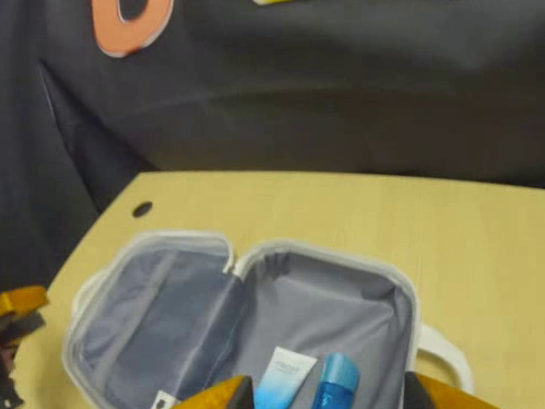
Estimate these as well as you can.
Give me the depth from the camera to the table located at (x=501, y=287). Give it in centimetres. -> 37.2
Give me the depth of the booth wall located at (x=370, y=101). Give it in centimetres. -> 58.4
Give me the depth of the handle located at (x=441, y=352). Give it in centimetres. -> 31.2
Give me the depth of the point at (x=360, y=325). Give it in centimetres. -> 35.5
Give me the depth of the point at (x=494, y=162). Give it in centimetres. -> 57.1
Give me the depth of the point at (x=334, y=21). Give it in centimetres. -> 50.5
